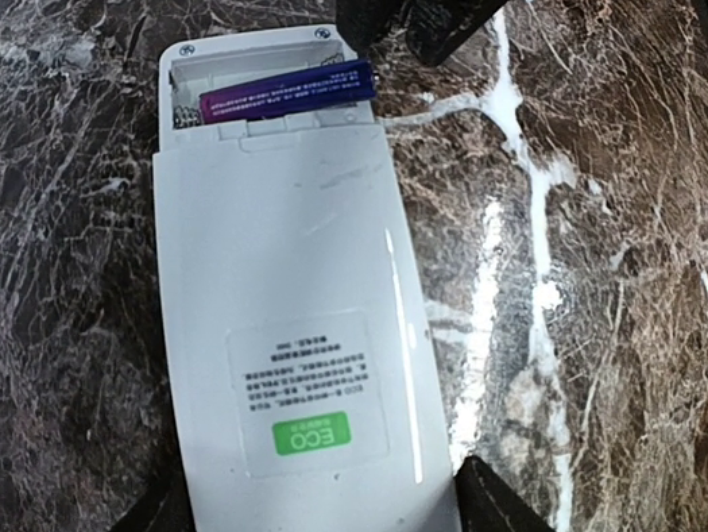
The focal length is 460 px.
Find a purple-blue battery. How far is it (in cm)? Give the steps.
Position in the image: (331, 85)
Edges: (200, 110), (372, 77)
Apparent size = sqrt((372 - 200)**2 + (110 - 77)**2) = 175 px
Actual size ~ 4.1 cm
Depth = focal length * actual size / apparent size = 460 * 4.1 / 175 = 10.8 cm
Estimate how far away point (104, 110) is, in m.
0.121
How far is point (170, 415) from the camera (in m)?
0.100
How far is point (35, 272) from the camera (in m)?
0.107
